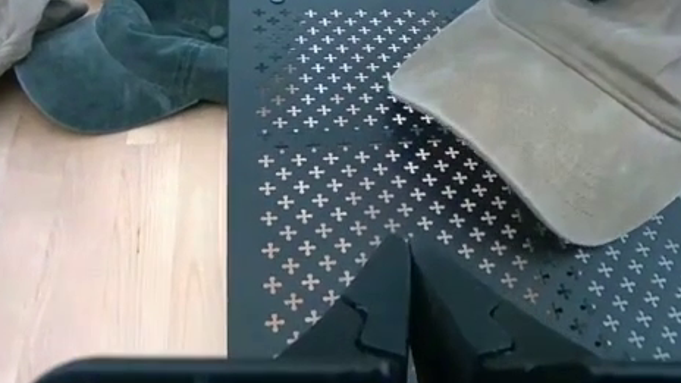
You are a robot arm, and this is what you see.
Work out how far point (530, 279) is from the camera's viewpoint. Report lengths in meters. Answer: 0.206 meters
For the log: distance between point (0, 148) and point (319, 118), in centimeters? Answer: 31.4 centimeters
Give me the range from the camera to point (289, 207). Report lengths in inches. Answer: 8.5 inches
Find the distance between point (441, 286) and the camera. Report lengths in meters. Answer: 0.079 meters
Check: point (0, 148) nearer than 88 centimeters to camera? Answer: yes
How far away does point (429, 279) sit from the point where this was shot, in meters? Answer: 0.083 meters
